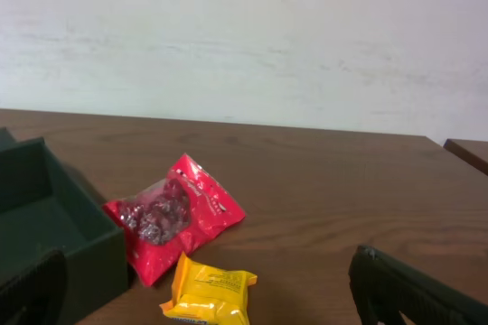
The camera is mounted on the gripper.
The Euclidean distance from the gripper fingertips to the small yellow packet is 6.6 in.
